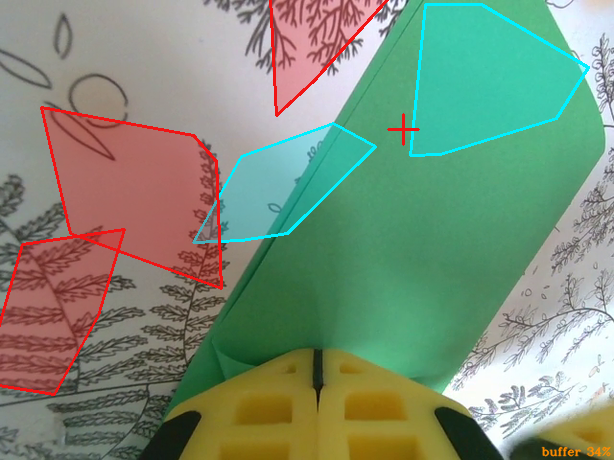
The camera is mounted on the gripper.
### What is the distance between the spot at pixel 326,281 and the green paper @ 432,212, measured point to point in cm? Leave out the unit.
3.3

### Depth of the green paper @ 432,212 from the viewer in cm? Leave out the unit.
9.6

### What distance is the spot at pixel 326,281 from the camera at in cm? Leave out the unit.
8.6

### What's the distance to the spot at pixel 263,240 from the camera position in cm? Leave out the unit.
7.4

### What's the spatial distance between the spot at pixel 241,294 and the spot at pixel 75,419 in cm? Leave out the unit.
3.7

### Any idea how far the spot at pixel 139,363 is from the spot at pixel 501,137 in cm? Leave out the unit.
10.1

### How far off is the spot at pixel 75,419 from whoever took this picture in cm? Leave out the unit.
6.8

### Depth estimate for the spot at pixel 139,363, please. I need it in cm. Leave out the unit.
7.0

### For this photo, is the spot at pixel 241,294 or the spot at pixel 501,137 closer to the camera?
spot at pixel 241,294

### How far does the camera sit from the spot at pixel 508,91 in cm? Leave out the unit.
9.4

